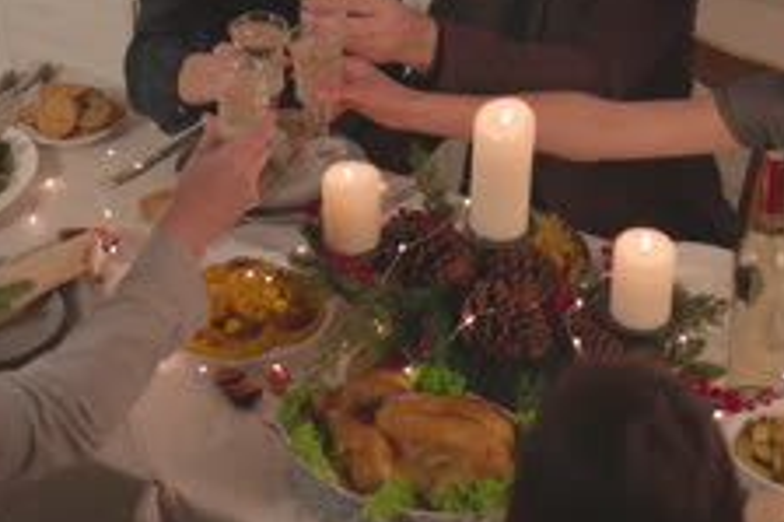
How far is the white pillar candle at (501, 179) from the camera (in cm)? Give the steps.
Edge pixels: (506, 97), (498, 242)
Real size parallel to the image plane ≈ 15.2 cm
Size in pixels = √((506 - 498)² + (242 - 97)²) = 145 px
Focal length ≈ 2010 px
Distance from the camera = focal length × real size / size in pixels = 2010 × 15.2 / 145 = 210.7 cm
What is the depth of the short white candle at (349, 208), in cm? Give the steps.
Edge pixels: (352, 160), (352, 257)
Real size parallel to the image plane ≈ 10.5 cm
Size in pixels = 257 - 160 = 97 px
Distance from the camera = focal length × real size / size in pixels = 2010 × 10.5 / 97 = 217.6 cm
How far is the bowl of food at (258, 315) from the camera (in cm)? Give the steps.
Edge pixels: (186, 349), (328, 296)
Real size parallel to the image plane ≈ 16.9 cm
Size in pixels = √((328 - 186)² + (349 - 296)²) = 152 px
Distance from the camera = focal length × real size / size in pixels = 2010 × 16.9 / 152 = 223.5 cm
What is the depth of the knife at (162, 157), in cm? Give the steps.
Edge pixels: (110, 186), (205, 126)
Real size parallel to the image plane ≈ 14.6 cm
Size in pixels = √((205 - 110)² + (186 - 126)²) = 112 px
Distance from the camera = focal length × real size / size in pixels = 2010 × 14.6 / 112 = 262.0 cm
